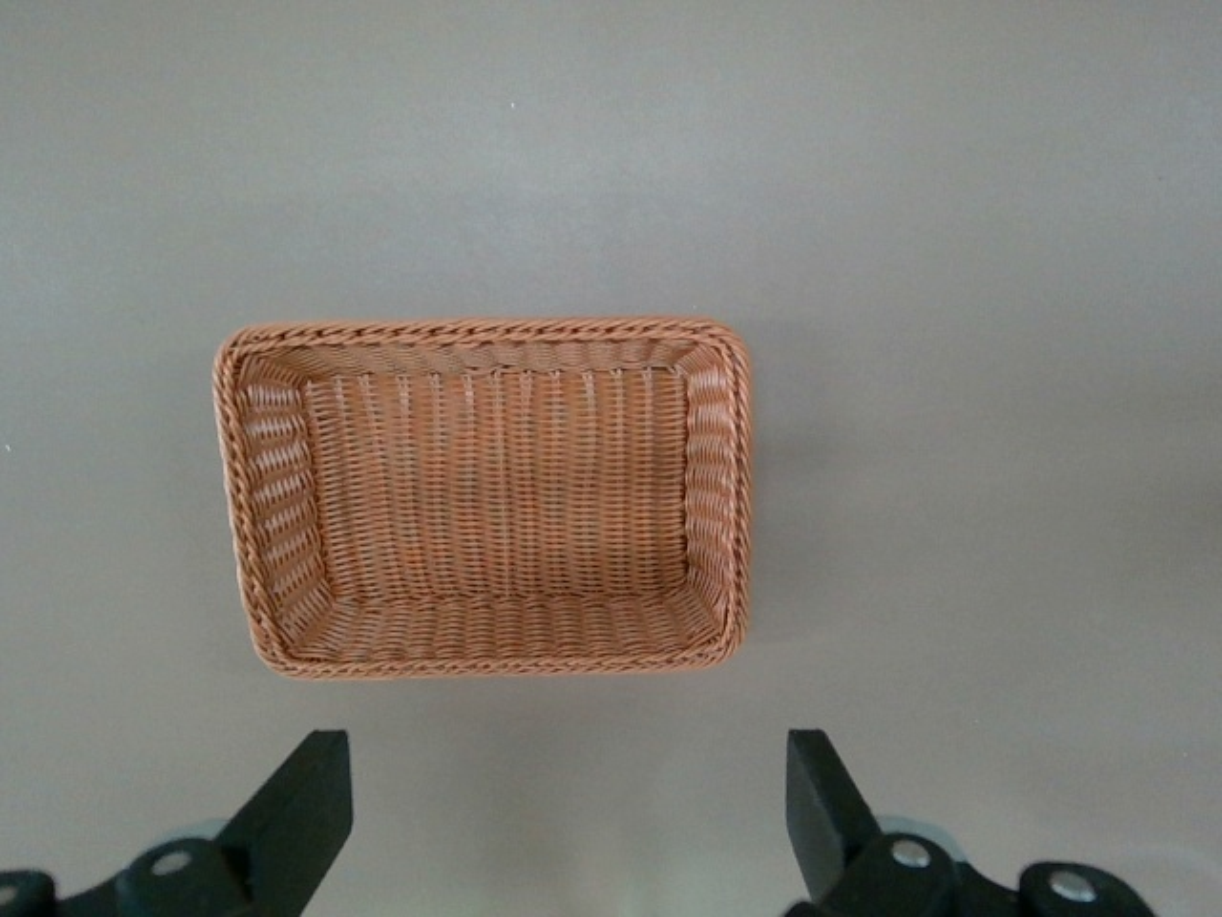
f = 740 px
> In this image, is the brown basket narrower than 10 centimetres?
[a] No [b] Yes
[a] No
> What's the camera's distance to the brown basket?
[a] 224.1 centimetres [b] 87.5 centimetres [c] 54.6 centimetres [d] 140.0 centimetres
[c] 54.6 centimetres
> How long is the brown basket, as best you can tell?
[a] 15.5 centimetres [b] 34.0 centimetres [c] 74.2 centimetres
[b] 34.0 centimetres
